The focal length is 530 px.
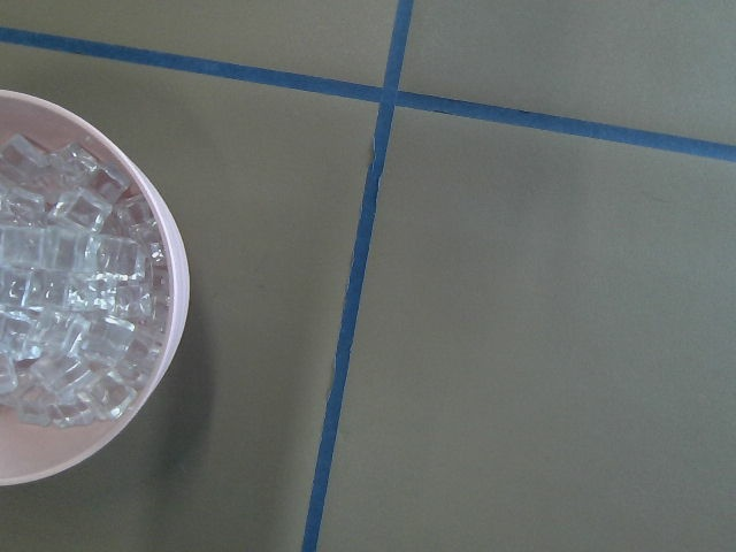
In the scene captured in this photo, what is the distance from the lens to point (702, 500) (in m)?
0.354

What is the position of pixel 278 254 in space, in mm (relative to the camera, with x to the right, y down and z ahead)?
(-61, -13, 358)

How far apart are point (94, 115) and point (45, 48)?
0.057 m

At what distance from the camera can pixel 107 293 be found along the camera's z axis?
306 millimetres

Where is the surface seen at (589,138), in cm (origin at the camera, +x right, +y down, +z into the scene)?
(14.4, -8.9, 34.9)

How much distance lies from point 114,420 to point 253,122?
0.669 feet

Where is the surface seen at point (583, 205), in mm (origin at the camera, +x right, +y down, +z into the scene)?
(141, -46, 350)

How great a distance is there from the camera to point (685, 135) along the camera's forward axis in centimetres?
34.7

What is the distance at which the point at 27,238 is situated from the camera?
0.302 meters

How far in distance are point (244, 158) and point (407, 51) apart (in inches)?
5.10

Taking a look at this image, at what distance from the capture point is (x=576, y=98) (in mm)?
349

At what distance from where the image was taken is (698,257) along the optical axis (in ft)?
1.145

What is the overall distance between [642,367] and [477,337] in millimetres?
110

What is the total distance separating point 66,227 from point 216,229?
8.9cm

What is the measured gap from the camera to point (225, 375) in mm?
361

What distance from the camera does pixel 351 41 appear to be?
1.157ft

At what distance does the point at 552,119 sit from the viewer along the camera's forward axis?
349 mm

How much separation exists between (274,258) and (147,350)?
3.87 inches
